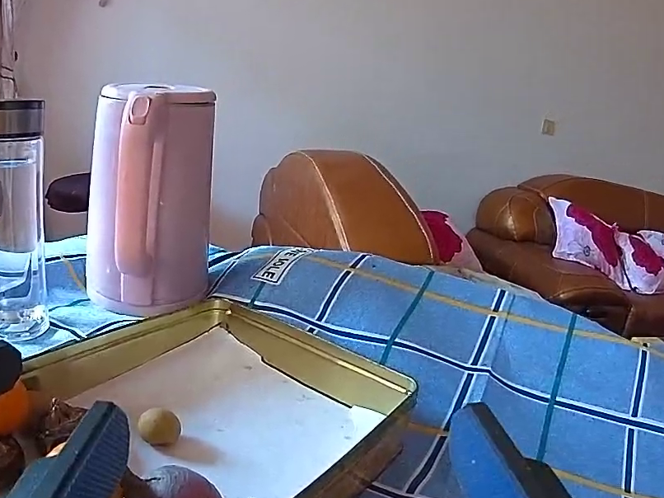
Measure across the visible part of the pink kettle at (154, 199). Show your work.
Real span ≈ 12.5 cm
Edge pixels: (89, 196), (209, 202)
Span in the image = sqrt((209 - 89)^2 + (202 - 196)^2) = 120 px
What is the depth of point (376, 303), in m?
0.487
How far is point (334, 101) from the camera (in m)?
2.480
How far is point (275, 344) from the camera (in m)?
0.413
